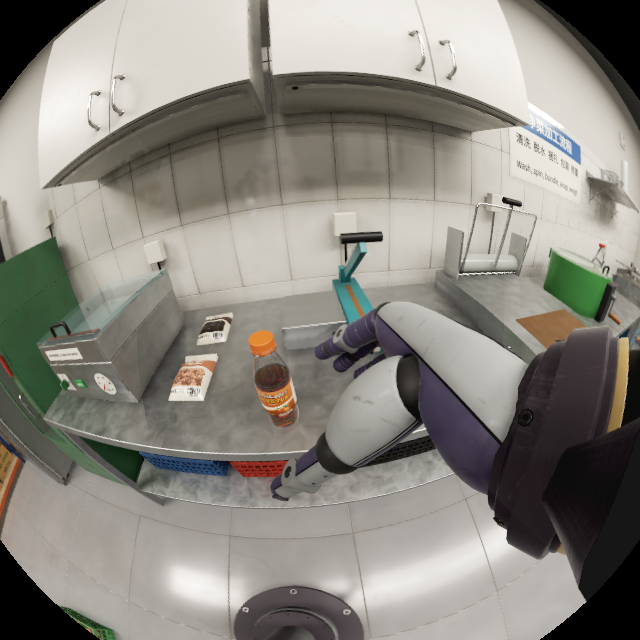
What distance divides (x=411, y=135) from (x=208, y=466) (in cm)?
157.4

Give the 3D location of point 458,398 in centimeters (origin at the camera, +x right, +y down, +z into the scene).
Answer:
(3.7, 2.1, 5.2)

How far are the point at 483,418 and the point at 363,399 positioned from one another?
4.5 cm

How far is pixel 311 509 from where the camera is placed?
889mm

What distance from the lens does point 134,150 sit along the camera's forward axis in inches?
18.92

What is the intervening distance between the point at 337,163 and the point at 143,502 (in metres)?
1.99

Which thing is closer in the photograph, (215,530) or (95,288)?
(215,530)

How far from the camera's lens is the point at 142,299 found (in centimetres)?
56.0

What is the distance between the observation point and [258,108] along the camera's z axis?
1.613 ft

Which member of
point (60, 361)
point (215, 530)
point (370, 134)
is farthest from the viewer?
point (215, 530)

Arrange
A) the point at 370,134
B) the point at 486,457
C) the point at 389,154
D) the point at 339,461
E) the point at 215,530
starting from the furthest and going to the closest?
the point at 215,530, the point at 389,154, the point at 370,134, the point at 339,461, the point at 486,457

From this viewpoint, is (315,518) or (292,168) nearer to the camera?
(292,168)

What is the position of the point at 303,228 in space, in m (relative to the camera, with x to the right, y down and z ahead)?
(-0.061, -0.340, 0.823)

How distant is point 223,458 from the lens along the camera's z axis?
1.271 ft

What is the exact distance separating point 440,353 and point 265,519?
1.28 m

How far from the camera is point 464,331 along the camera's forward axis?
71 mm

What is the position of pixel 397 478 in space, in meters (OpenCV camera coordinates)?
(0.328, 0.670, 0.794)

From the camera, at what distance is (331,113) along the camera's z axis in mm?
596

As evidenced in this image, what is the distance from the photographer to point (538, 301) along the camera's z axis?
607 millimetres

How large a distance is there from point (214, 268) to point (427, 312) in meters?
0.92

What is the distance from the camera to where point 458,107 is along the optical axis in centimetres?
41.5

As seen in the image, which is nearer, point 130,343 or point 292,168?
point 130,343

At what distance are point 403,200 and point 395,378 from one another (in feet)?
2.99
